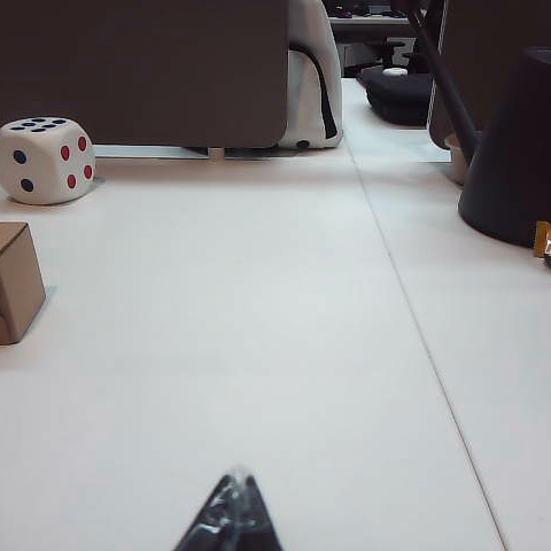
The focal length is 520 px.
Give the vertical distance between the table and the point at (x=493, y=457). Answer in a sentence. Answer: Measured up from the table, the point at (x=493, y=457) is at 0.0 centimeters.
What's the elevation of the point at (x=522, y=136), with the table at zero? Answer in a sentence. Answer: The point at (x=522, y=136) is 10.2 centimeters above the table.
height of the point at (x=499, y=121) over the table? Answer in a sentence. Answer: The point at (x=499, y=121) is 10.9 centimeters above the table.
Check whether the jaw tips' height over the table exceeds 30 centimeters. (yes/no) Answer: No
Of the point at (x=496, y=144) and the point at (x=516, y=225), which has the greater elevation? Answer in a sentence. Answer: Of the point at (x=496, y=144) and the point at (x=516, y=225), the point at (x=496, y=144) is higher.
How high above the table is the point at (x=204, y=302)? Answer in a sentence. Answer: The point at (x=204, y=302) is 0.0 centimeters above the table.
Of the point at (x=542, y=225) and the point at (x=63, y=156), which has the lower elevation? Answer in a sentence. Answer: Of the point at (x=542, y=225) and the point at (x=63, y=156), the point at (x=542, y=225) is lower.
